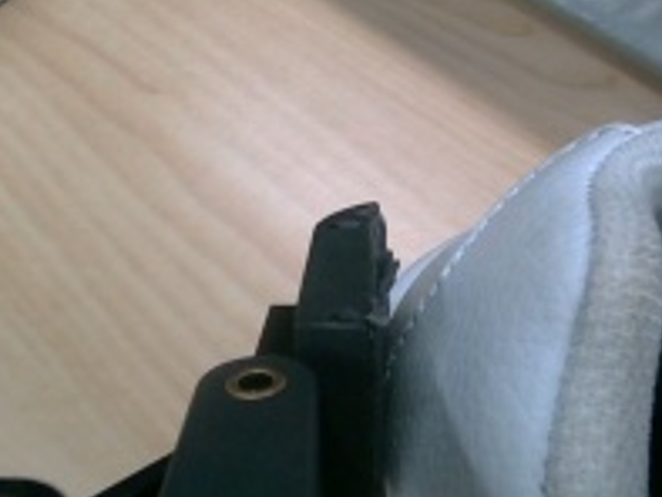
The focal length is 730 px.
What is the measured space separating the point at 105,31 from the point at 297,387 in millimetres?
228

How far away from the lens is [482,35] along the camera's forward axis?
0.790 ft

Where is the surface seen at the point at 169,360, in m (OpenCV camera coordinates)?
(-0.046, 0.032, 0.218)

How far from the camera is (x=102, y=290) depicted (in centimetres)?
23.0

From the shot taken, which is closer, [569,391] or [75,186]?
[569,391]

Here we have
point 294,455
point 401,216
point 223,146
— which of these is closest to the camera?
point 294,455

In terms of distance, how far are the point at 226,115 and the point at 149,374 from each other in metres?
0.087

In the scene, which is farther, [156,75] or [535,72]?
[156,75]

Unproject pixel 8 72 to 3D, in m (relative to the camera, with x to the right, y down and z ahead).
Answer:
(-0.114, -0.063, 0.269)

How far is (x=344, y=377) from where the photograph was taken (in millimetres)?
84

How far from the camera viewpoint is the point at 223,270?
0.225 m

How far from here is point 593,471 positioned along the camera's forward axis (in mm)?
65

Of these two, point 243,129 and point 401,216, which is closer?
point 401,216

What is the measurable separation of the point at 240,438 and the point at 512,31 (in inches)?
8.09

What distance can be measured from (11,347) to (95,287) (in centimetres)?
3.0

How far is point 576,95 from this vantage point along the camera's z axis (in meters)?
0.226

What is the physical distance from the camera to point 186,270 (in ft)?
0.746

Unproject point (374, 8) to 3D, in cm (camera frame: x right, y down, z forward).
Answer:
(1.6, -8.4, 25.3)

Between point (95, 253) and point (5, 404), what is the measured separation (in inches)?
1.99

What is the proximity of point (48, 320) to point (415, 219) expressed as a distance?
0.115m

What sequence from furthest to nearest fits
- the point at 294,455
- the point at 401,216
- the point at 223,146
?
1. the point at 223,146
2. the point at 401,216
3. the point at 294,455

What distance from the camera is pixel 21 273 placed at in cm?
23.7

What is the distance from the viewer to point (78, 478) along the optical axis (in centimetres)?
20.9
